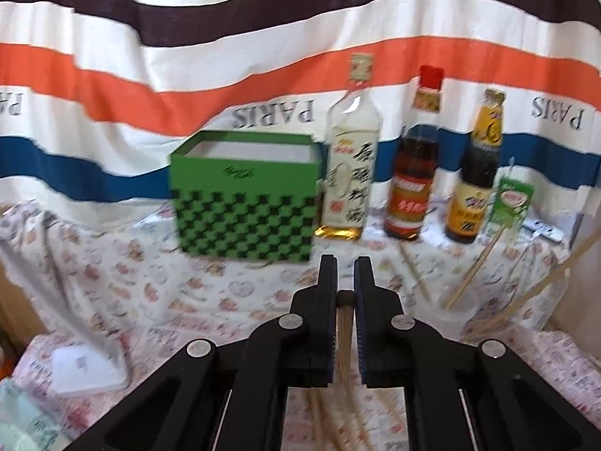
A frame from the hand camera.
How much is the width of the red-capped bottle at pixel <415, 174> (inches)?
2.3 inches
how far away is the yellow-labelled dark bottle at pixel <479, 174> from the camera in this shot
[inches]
15.8 inches
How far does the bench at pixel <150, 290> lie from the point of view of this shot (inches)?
14.4 inches
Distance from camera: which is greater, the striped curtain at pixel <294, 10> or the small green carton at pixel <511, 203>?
the small green carton
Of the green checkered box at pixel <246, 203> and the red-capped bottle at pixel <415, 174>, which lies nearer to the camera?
the green checkered box
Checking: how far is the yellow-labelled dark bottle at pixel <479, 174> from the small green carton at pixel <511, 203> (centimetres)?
10.6 centimetres
